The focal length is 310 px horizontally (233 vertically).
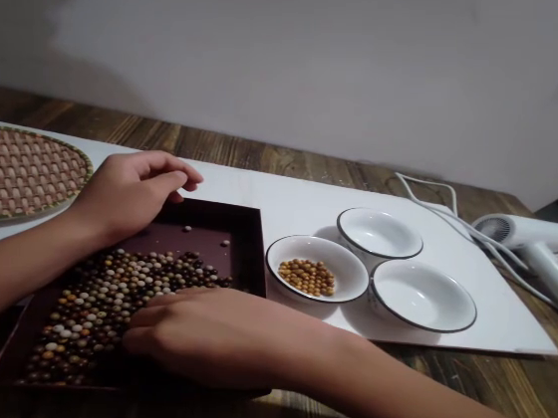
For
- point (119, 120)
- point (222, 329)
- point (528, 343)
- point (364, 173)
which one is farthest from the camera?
point (364, 173)

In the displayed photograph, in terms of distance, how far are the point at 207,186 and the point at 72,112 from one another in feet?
1.037

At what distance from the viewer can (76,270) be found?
0.262 meters

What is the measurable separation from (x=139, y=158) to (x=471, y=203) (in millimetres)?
671

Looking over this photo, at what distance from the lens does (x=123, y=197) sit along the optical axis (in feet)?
0.742

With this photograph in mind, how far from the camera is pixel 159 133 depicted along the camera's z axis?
1.860 feet

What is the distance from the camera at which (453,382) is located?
30.1cm

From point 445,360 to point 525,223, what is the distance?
32.0cm

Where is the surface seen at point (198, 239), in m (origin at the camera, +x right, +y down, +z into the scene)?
(-0.093, 0.045, 0.350)

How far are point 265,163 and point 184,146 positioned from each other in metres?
0.143

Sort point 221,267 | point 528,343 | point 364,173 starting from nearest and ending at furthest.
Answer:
1. point 221,267
2. point 528,343
3. point 364,173

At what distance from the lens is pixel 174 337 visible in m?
0.150

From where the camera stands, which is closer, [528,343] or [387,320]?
[387,320]

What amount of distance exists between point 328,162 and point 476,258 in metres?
0.338

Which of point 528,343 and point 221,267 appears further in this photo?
point 528,343

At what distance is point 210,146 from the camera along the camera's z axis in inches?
23.02

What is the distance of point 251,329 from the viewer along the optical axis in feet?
0.530

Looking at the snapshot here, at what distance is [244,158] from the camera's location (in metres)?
0.580

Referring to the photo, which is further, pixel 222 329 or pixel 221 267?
pixel 221 267

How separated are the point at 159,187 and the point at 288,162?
0.397 meters

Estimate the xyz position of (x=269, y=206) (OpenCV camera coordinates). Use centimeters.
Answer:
(-1.6, -0.3, 45.5)

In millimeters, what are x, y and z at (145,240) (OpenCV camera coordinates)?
(-146, 43, 322)

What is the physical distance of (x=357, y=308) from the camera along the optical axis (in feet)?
1.089
